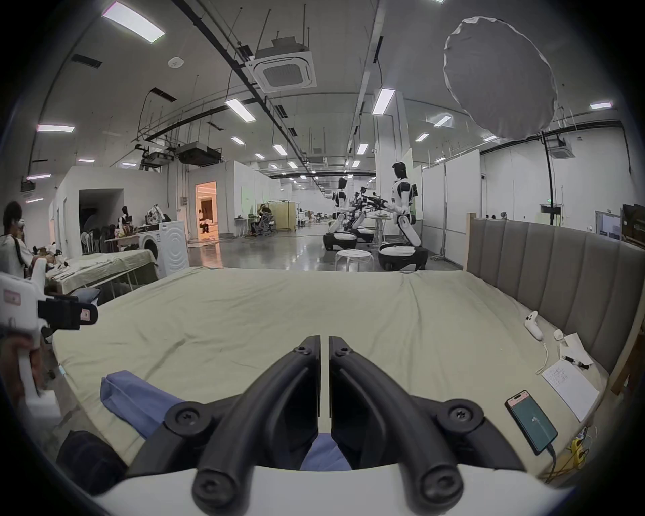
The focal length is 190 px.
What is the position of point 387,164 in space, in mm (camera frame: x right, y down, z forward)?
(2125, -3056, 5516)

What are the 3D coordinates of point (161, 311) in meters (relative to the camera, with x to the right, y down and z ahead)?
(-0.634, 0.210, 0.559)

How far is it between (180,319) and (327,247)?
362.6cm

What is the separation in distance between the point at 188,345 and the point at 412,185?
272.2cm

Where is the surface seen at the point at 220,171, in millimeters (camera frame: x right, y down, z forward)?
(-4047, -3468, 6406)

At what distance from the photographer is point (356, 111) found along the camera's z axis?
502.6 cm

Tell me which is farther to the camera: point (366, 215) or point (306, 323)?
point (366, 215)

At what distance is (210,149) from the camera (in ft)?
18.361

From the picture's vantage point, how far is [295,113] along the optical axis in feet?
20.230

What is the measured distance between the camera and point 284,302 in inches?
28.44

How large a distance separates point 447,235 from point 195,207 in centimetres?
858.3

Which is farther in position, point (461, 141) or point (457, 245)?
point (461, 141)

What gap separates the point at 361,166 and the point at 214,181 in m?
6.372

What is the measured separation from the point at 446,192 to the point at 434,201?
52.3cm

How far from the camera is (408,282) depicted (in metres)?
0.916

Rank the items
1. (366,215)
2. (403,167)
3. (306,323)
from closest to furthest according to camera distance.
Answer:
(306,323)
(403,167)
(366,215)

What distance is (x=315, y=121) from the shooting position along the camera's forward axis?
681.6cm

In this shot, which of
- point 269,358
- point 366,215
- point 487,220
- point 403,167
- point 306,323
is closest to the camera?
point 269,358

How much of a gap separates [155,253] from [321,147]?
27.211ft

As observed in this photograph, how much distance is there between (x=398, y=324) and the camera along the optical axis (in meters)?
0.547

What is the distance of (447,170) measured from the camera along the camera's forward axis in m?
2.663

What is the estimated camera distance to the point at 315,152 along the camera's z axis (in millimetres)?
8210
